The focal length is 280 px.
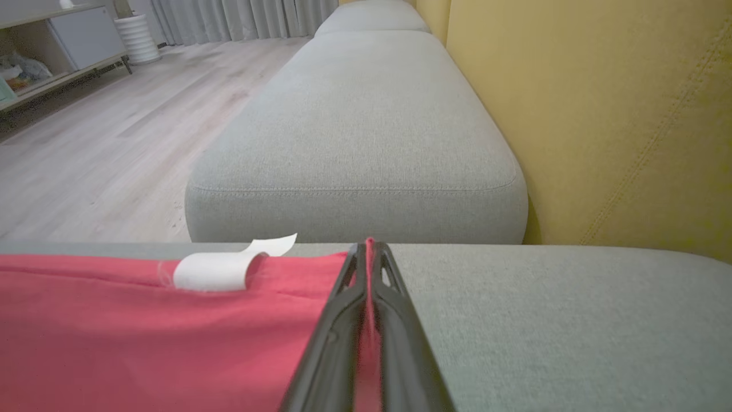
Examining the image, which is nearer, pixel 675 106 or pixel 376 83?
pixel 675 106

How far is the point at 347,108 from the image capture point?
0.529 m

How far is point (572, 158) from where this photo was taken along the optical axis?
1.247 feet

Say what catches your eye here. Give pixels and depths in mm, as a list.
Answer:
- yellow backrest (601, 114): 329 mm

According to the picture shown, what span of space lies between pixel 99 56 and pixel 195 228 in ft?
8.435

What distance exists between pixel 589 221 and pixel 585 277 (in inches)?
6.78

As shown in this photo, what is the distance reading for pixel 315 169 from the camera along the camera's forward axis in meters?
0.420

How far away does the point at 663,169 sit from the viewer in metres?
0.291

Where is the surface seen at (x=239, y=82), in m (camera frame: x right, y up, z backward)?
(-0.856, 0.991, -1.883)

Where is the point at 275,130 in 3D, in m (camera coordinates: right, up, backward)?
(-0.158, 0.171, -0.489)

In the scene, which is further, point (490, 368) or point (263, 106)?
point (263, 106)

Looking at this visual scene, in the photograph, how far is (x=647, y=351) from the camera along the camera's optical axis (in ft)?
0.610

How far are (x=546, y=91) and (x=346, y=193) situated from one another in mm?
356

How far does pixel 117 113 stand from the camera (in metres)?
1.593

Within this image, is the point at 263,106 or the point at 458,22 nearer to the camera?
the point at 263,106

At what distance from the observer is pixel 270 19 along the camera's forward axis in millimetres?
2851

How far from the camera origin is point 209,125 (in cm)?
138.9

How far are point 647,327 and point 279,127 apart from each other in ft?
1.741
